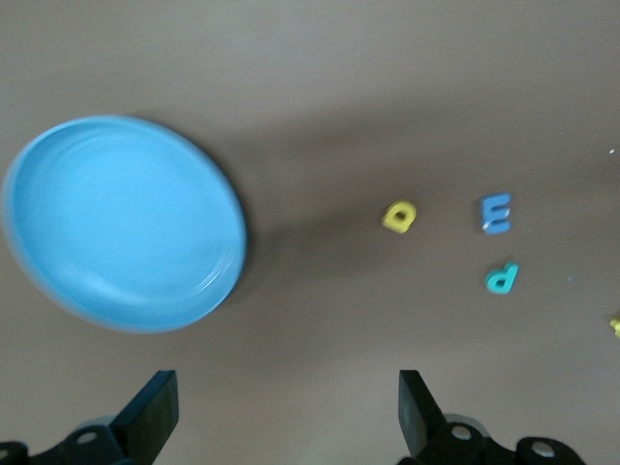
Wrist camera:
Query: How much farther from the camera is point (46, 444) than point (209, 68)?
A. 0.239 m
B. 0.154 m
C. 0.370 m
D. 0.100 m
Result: B.
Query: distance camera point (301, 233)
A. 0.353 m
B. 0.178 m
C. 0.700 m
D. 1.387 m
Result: A.
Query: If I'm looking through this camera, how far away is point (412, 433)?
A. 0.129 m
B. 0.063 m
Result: A.
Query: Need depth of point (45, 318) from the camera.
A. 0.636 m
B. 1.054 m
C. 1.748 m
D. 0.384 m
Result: D.
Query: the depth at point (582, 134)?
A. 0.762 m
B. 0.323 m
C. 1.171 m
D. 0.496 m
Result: B.
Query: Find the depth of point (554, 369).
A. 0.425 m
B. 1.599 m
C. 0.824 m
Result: A.
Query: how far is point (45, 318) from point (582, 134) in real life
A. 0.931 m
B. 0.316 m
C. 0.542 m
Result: C.
